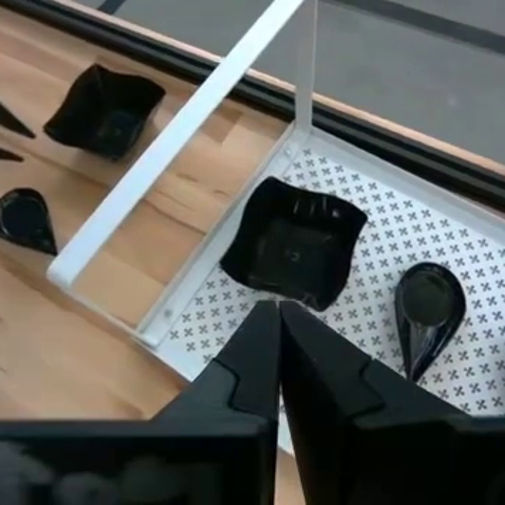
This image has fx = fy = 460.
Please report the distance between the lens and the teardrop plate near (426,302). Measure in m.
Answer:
around 0.335 m
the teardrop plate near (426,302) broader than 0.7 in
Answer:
yes
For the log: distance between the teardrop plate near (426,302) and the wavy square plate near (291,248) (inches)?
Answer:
around 4.2 in
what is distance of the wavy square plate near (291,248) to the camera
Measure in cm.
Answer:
around 36.7 cm
